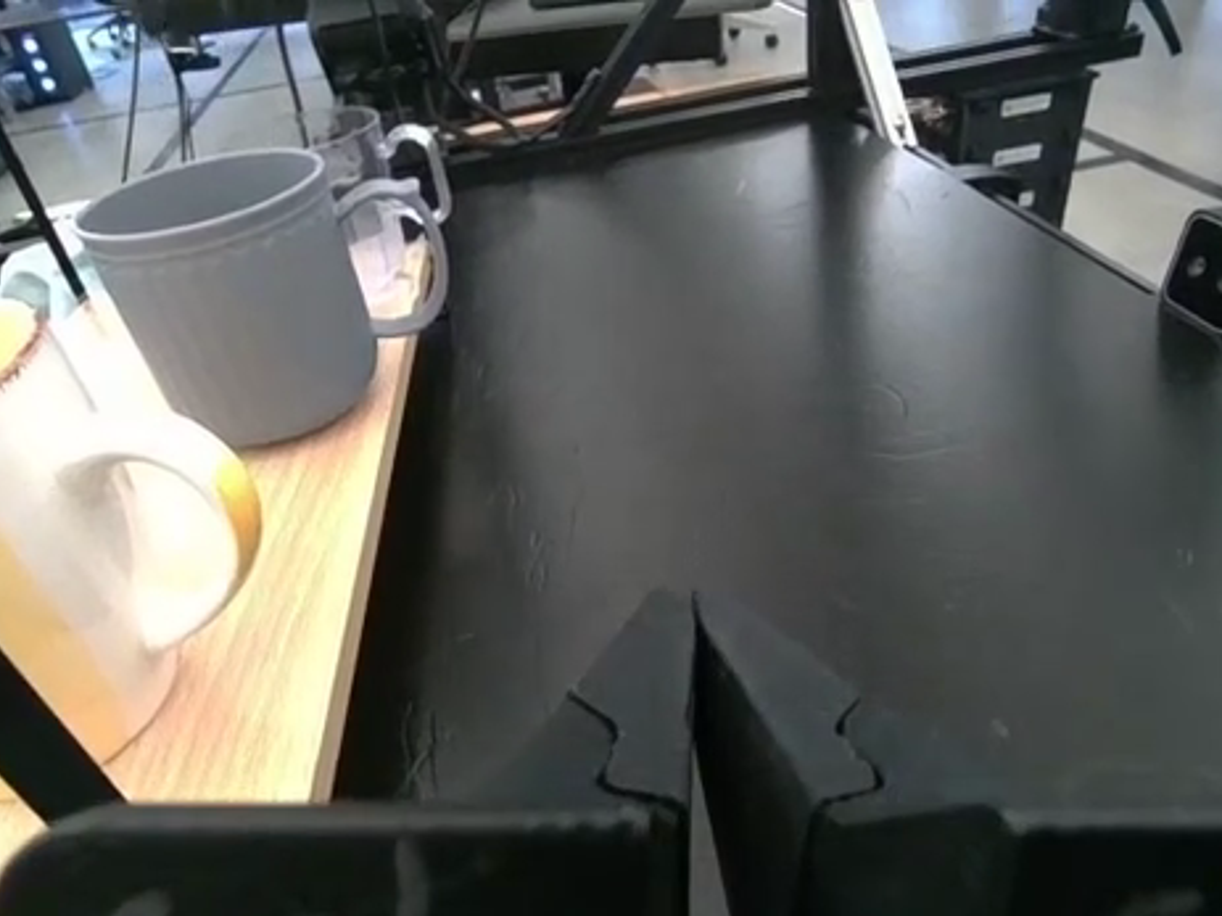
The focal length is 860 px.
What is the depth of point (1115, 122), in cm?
284.3
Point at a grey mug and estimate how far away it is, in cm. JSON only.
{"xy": [217, 249], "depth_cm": 27.9}
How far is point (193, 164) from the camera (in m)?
0.334
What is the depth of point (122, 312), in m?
0.299
